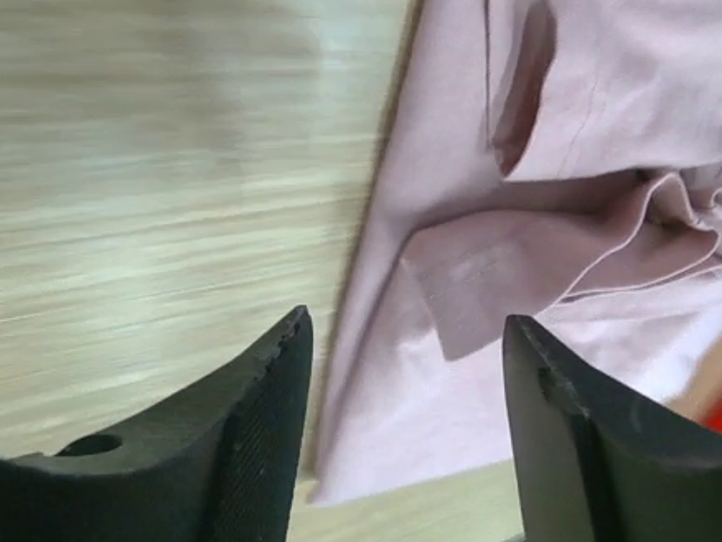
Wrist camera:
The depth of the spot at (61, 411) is 20.4 cm.
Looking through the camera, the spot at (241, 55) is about 14.3 cm away.
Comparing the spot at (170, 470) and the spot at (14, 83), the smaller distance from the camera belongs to the spot at (170, 470).
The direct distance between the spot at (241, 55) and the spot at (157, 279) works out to 6.8 cm.
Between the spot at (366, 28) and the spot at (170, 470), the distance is 11.6 cm.
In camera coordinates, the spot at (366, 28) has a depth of 15.1 cm.
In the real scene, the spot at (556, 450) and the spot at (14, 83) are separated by 12.1 cm, point to point.
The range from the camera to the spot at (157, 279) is 18.1 cm.
